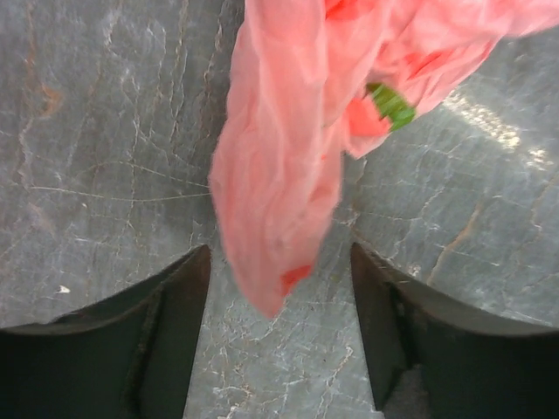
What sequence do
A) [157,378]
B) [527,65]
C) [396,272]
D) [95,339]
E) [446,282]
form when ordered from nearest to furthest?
1. [95,339]
2. [157,378]
3. [396,272]
4. [527,65]
5. [446,282]

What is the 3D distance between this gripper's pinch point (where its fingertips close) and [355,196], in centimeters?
8.0

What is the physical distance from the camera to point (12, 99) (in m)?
0.208

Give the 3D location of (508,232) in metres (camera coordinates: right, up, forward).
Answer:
(0.139, -0.014, 0.209)

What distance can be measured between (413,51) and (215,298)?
18.5cm

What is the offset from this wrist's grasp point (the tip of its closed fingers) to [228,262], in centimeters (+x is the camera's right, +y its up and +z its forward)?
(-3.5, -1.5, 7.5)

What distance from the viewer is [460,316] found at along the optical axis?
7.5 centimetres

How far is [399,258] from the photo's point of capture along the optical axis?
0.217 metres

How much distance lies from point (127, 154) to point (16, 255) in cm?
11.0

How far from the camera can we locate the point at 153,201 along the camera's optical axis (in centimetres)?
21.7

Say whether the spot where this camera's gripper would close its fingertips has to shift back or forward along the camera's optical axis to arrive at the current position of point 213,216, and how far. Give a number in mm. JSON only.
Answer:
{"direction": "forward", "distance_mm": 68}

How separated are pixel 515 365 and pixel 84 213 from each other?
23.9cm

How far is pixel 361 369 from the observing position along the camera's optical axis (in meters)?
0.236

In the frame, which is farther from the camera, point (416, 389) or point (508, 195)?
point (508, 195)

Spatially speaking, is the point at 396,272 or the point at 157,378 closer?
the point at 157,378

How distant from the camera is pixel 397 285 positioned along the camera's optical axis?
97 millimetres

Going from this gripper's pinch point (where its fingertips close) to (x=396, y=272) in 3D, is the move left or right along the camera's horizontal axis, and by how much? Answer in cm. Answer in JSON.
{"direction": "right", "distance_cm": 3.8}

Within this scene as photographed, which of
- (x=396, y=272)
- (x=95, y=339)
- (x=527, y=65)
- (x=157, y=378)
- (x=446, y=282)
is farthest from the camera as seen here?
(x=446, y=282)

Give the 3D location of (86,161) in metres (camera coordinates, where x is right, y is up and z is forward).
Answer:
(-0.124, 0.031, 0.214)

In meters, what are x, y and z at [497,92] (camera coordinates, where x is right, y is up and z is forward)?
(0.121, 0.067, 0.192)

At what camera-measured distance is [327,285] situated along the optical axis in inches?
8.81

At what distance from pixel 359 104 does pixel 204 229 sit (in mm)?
123

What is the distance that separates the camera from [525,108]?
7.60 inches

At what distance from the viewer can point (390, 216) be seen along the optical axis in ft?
0.693

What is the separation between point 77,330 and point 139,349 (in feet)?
0.057

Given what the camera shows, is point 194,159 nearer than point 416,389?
No

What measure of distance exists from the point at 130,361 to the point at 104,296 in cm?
18.8
